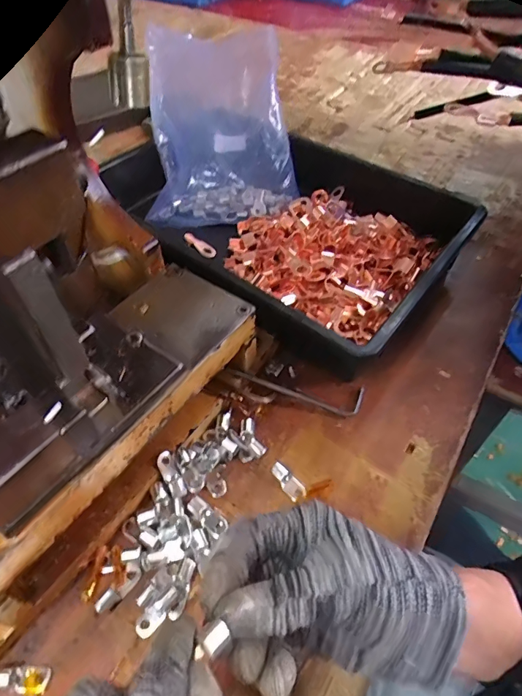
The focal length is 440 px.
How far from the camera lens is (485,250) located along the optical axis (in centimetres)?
49.2

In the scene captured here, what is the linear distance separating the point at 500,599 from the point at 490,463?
100.4 centimetres

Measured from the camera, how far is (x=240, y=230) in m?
0.513

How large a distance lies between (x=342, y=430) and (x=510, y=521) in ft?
1.364

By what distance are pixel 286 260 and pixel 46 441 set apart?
0.288 meters

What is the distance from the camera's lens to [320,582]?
19.7 cm

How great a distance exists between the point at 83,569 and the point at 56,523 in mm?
70

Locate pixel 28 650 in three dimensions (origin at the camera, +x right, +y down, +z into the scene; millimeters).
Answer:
(-140, 182, 266)

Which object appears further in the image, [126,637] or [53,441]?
[126,637]

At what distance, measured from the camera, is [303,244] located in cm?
44.2

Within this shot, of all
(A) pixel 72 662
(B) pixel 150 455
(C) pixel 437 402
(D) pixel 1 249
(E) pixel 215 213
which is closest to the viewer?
(D) pixel 1 249

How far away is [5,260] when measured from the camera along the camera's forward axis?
15.1cm

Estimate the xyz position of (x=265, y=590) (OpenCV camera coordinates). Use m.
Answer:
(0.002, 0.108, 0.197)

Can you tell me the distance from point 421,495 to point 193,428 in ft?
0.575

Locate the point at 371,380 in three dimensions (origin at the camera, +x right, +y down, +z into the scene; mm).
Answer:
(96, 28, 385)

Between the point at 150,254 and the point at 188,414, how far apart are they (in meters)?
0.131

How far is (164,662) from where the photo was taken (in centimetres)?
16.5

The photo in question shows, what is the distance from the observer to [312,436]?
0.351m

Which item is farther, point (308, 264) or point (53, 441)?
point (308, 264)

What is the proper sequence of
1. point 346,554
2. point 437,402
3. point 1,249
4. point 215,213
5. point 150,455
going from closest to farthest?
1. point 1,249
2. point 346,554
3. point 150,455
4. point 437,402
5. point 215,213

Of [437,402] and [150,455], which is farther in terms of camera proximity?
[437,402]

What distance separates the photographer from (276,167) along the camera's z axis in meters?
0.521

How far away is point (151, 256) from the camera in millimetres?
354
